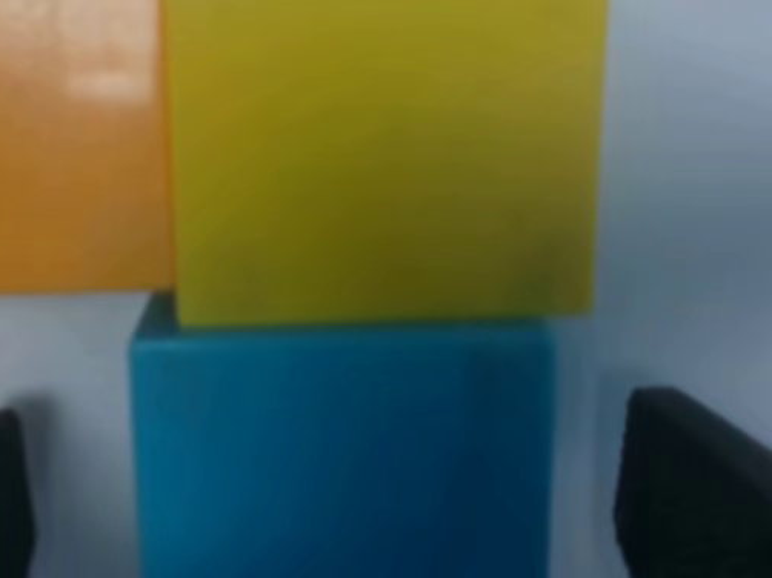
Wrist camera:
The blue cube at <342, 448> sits 3 centimeters from the gripper's fingertips.
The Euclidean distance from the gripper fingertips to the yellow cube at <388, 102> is 5 centimeters.
